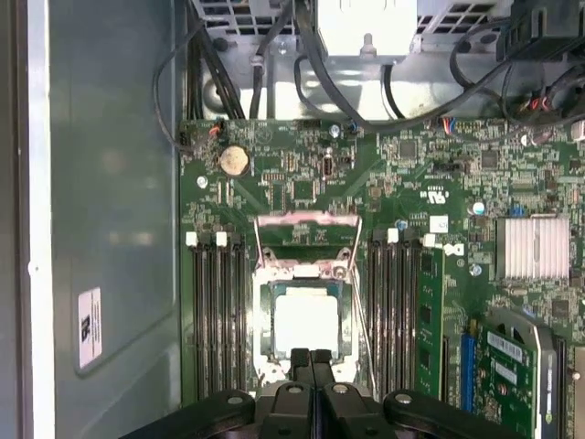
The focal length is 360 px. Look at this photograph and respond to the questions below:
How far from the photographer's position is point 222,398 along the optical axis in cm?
10.4

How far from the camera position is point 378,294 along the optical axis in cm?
25.7

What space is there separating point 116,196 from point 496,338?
0.756 feet

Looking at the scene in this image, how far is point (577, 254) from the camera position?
0.256 meters

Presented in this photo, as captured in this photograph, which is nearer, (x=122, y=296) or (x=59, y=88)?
(x=59, y=88)

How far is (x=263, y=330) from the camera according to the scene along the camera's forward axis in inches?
10.21

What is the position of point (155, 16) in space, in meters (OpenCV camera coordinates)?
(-0.083, -0.127, 0.221)

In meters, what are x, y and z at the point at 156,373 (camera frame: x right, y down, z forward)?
(-0.084, 0.094, 0.226)

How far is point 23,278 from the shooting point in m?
0.112

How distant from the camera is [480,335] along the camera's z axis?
239 millimetres

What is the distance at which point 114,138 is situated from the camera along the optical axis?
0.171 metres

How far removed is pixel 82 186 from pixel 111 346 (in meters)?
0.077

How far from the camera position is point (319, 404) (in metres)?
0.113

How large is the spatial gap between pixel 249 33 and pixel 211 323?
210 millimetres

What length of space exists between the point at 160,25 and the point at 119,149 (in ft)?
0.337

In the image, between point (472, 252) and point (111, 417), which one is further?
point (472, 252)

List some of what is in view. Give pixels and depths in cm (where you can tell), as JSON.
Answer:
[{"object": "thin wire lever", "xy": [365, 332]}, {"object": "cpu cover", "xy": [321, 219], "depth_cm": 25.8}]

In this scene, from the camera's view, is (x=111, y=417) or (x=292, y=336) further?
(x=292, y=336)
